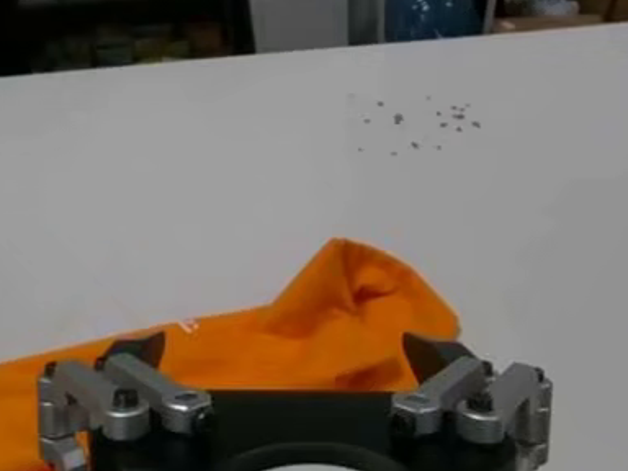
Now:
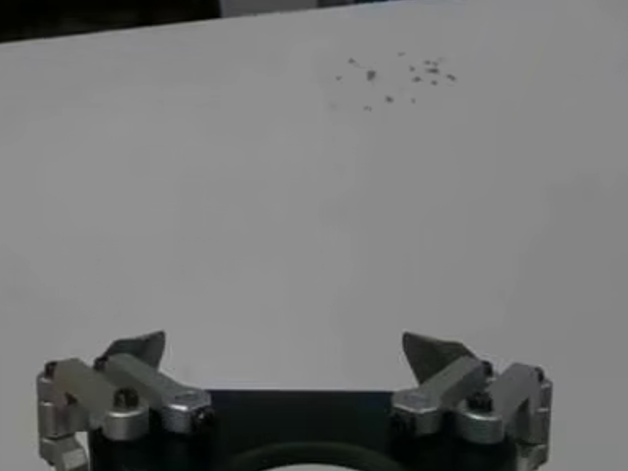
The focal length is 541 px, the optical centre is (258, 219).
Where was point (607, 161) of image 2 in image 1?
[626, 217]
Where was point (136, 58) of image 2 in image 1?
[173, 93]
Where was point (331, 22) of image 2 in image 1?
[360, 62]
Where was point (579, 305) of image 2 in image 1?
[591, 364]
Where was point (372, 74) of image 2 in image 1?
[399, 118]
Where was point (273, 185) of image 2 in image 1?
[301, 229]
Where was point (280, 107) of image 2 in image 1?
[309, 149]
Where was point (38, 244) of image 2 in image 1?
[80, 279]
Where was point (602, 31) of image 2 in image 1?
out of view
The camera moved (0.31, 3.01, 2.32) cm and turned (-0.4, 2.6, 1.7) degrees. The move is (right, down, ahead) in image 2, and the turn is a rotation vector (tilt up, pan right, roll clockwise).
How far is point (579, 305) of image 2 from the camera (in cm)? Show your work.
Same point in image 1: (591, 364)
Lens distortion: small
Corrected for the turn = (591, 364) rotated by (0.4, -2.6, -1.7) degrees = (561, 347)
Disparity in y = 347 − 305 = 42 px
Pixels from centre = 347 − 219 = 128 px
Depth = (focal length × move down − pixels from centre × move ahead) ÷ disparity = (541 × 3.01 − 128 × 2.32) ÷ 42 = (1628.41 − 296.96) ÷ 42 = 1331.45 ÷ 42 = 31.7 cm
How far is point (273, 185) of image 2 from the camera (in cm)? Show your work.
Same point in image 1: (301, 229)
Lens distortion: small
Corrected for the turn = (301, 229) rotated by (0.4, -2.6, -1.7) degrees = (277, 224)
Disparity in y = 224 − 185 = 39 px
Pixels from centre = 224 − 219 = 5 px
Depth = (focal length × move down − pixels from centre × move ahead) ÷ disparity = (541 × 3.01 − 5 × 2.32) ÷ 39 = (1628.41 − 11.6) ÷ 39 = 1616.81 ÷ 39 = 41.5 cm
